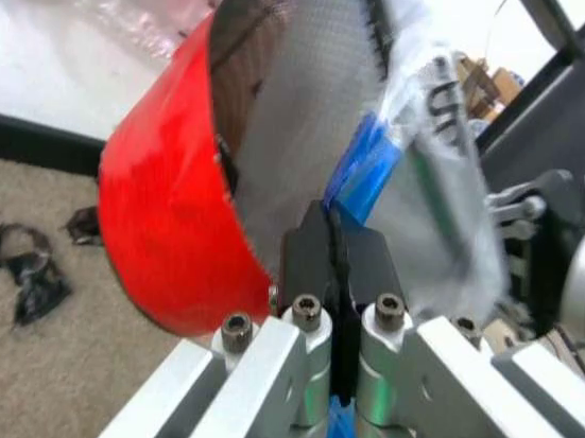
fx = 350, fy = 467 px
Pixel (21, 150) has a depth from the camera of 16.8 inches.
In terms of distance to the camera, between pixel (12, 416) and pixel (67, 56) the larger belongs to pixel (67, 56).
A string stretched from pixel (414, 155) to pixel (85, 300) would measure 16.1 inches.
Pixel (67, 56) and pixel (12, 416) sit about 11.0 inches from each other.
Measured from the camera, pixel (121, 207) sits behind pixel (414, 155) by 4.5 inches.
